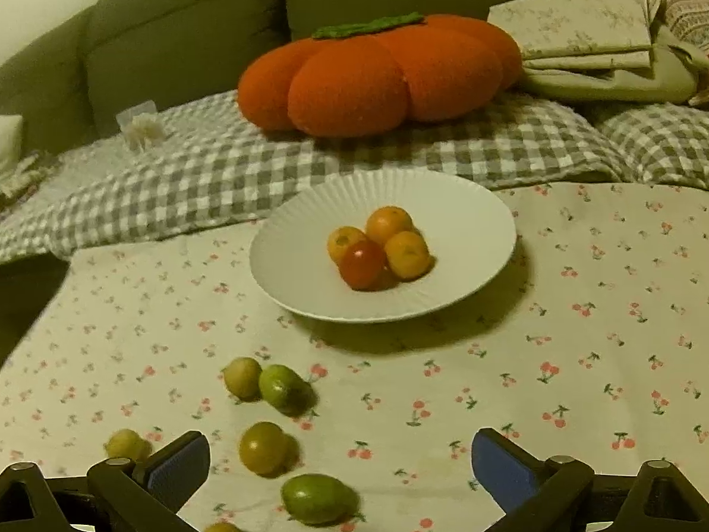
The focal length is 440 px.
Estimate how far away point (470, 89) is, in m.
0.393
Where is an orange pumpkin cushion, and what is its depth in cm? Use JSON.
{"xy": [370, 77], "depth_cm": 38.9}
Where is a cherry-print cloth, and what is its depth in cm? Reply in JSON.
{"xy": [637, 329], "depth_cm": 25.8}
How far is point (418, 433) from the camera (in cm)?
24.7
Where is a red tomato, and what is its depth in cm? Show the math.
Pixel: (364, 263)
Edges: (349, 287), (374, 243)
Size in the image = √((374 - 349)² + (287 - 243)²) = 51 px
True size ≈ 3.7 cm
Distance = focal length · true size / size in the image = 440 · 3.7 / 51 = 31.9 cm
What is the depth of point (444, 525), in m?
0.202
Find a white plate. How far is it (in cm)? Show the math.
Pixel: (466, 224)
Edges: (250, 258), (516, 232)
Size in the image = √((516 - 250)² + (258 - 232)²) = 267 px
True size ≈ 20.5 cm
Distance = focal length · true size / size in the image = 440 · 20.5 / 267 = 33.8 cm
